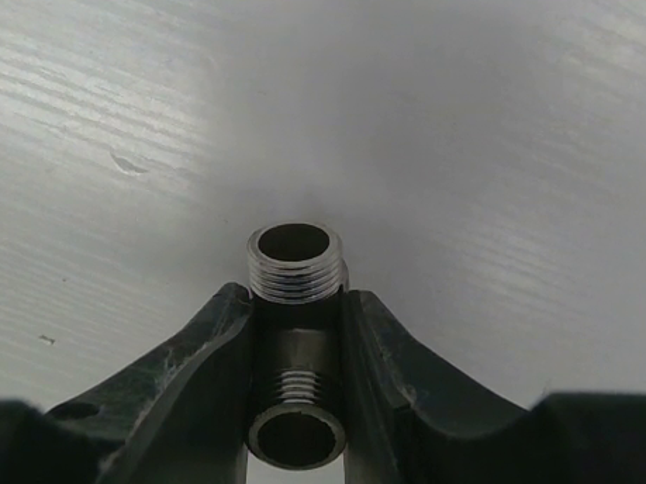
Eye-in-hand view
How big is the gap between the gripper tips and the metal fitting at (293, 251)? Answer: 18 mm
